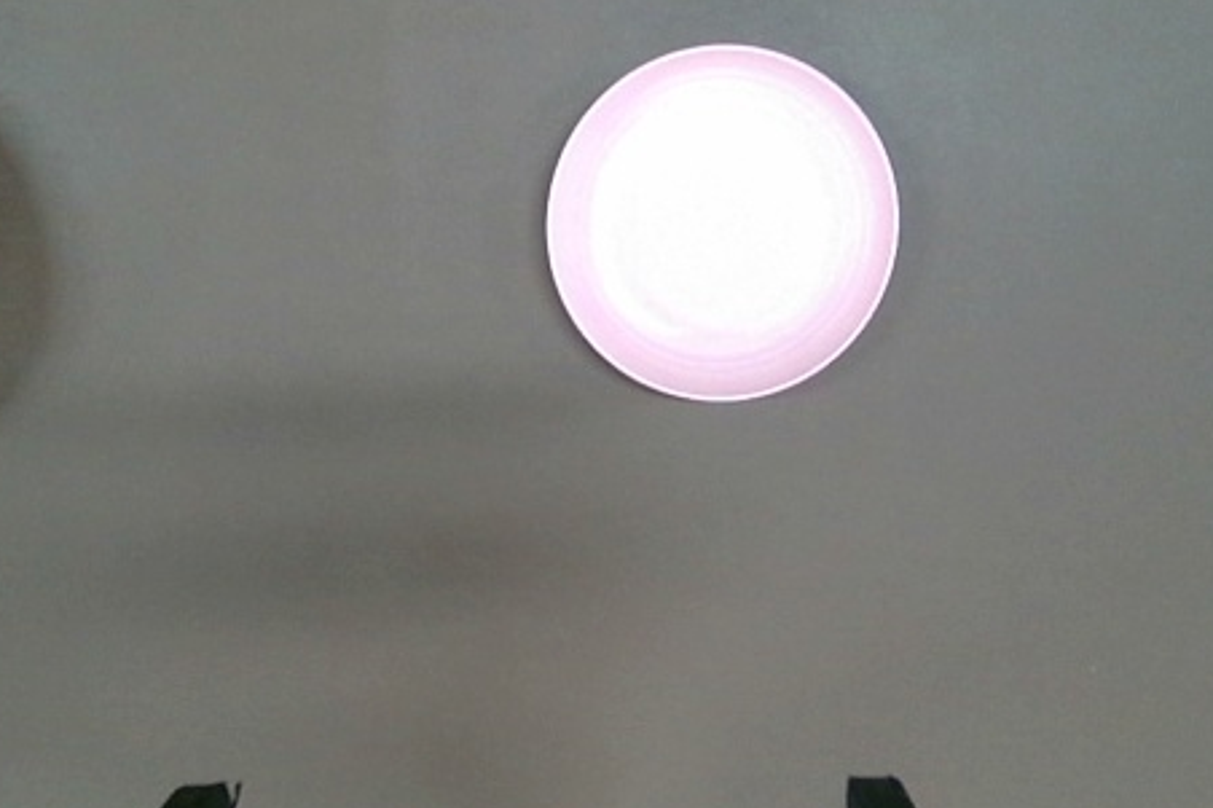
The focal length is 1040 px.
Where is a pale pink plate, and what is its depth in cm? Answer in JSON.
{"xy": [720, 226], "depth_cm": 59.9}
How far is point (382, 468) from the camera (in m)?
0.636
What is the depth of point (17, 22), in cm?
58.8
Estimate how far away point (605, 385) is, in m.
0.624
